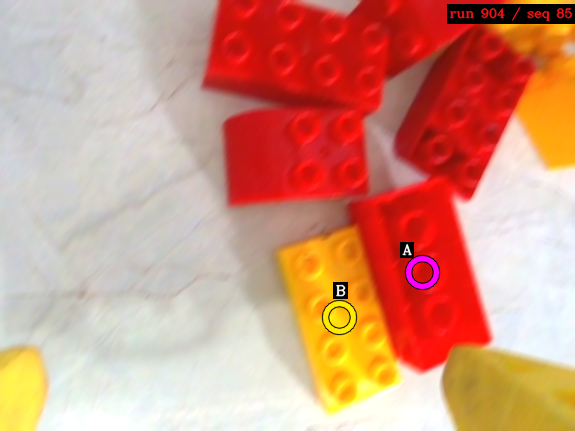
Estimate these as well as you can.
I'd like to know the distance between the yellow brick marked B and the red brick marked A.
3.4 centimetres
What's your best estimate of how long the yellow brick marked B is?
6.3 centimetres
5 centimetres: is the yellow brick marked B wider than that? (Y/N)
N
